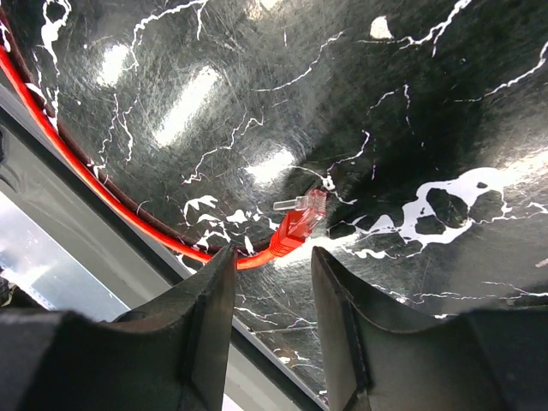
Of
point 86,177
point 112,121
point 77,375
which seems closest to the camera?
point 77,375

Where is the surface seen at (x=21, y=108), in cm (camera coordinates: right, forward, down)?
(-16.7, 21.7, -6.6)

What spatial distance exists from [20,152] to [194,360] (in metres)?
0.266

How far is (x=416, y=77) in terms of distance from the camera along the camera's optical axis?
9.4cm

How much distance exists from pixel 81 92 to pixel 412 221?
0.173m

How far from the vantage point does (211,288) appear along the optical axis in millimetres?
96

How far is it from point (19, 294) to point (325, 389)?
0.870m

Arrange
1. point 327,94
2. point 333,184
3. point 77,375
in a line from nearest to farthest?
point 77,375, point 327,94, point 333,184

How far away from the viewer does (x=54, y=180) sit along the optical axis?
0.256 meters

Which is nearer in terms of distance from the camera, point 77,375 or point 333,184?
point 77,375

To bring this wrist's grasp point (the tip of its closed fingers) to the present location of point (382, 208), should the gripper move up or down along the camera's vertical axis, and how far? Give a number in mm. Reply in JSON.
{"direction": "up", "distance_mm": 20}

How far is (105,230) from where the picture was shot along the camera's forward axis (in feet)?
0.879

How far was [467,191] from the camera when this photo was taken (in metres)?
0.108

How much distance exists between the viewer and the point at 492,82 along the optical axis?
0.087 meters

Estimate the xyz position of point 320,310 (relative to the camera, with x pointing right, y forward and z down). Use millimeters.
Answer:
(15, 120, 36)

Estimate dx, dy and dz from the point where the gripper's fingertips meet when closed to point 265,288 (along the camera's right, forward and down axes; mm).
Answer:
(-5, 58, 30)

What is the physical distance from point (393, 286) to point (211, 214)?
0.101m

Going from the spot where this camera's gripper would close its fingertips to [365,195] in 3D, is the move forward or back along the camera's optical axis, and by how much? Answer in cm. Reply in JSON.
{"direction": "back", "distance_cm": 2.1}

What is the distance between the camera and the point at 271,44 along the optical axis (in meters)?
0.109

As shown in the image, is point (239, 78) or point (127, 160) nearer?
point (239, 78)

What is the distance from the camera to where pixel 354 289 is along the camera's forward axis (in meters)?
0.094

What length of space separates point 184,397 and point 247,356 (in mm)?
242

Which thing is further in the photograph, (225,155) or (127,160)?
(127,160)

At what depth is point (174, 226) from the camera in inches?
8.44

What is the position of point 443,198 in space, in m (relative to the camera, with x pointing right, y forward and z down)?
(0.057, 0.113, -0.004)

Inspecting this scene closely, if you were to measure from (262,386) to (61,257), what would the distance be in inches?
10.24

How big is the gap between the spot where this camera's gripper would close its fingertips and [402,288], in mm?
60
